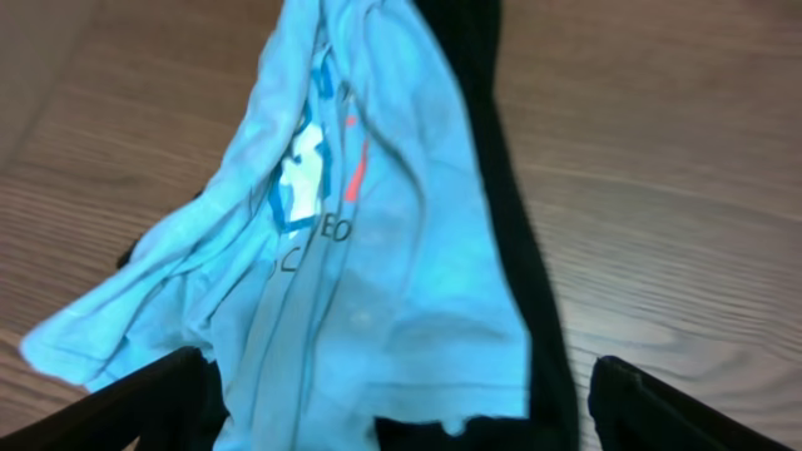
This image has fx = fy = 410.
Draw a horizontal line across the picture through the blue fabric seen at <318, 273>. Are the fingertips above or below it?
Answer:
below
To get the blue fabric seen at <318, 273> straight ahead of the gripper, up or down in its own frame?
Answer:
down
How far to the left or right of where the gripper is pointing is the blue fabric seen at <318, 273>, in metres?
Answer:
left by 0.044
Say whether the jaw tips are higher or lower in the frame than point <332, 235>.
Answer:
lower
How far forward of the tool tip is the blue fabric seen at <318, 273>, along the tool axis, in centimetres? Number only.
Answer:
11.3
